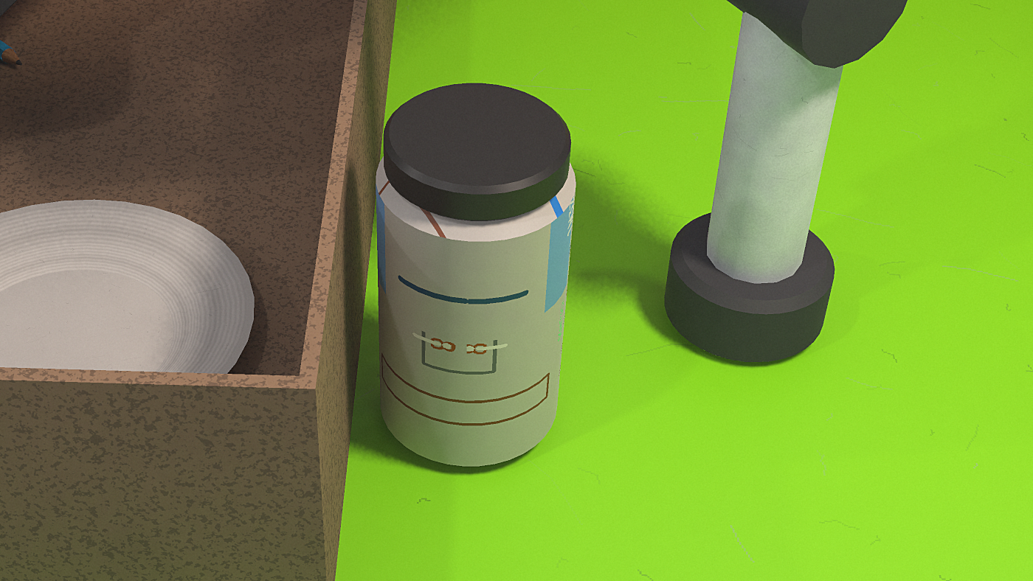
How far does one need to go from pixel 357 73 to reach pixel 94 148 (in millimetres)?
208

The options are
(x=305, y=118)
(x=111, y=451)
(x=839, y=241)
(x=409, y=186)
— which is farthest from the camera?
(x=305, y=118)

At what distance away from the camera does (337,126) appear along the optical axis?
57.7cm

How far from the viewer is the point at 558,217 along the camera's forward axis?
0.55 metres

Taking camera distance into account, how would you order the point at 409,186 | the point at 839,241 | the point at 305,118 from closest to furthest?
the point at 409,186
the point at 839,241
the point at 305,118

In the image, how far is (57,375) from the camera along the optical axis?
47.4cm

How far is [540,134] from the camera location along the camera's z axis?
54.8 centimetres

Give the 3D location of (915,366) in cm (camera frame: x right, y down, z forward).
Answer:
(16.9, 3.2, 66.9)

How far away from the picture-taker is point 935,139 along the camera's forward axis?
31.35 inches

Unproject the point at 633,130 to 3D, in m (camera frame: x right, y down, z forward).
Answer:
(0.059, -0.080, 0.791)

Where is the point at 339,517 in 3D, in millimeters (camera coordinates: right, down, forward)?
(-65, 84, 584)

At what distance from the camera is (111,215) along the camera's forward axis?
0.69 m

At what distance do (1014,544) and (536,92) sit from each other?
34.3 centimetres

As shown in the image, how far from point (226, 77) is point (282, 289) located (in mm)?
169

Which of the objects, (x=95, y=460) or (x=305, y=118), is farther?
(x=305, y=118)

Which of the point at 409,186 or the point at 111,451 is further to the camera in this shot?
the point at 409,186

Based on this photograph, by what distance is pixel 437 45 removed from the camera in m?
0.84

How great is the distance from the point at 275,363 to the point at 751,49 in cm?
23.0

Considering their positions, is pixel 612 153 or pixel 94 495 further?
pixel 612 153

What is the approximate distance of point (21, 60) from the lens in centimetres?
80.9

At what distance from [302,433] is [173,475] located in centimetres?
4.7

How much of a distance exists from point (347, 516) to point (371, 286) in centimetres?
13.2

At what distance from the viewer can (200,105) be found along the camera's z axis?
0.79 m
